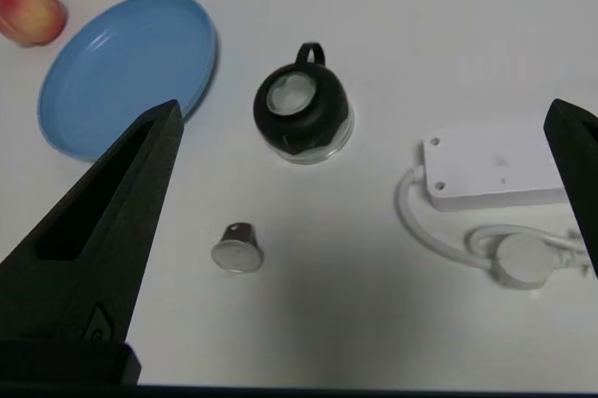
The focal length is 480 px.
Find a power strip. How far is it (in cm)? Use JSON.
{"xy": [508, 166], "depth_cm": 30.5}
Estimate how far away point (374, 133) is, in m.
0.39
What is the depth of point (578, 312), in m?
0.28
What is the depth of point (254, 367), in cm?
32.5
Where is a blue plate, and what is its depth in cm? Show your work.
Pixel: (129, 70)
Opposite edges: (37, 112), (216, 32)
Size in the image = sqrt((216 - 37)^2 + (112 - 32)^2) = 196 px
Actual size ≈ 20.3 cm
Depth = focal length * actual size / size in the image = 480 * 20.3 / 196 = 49.7 cm
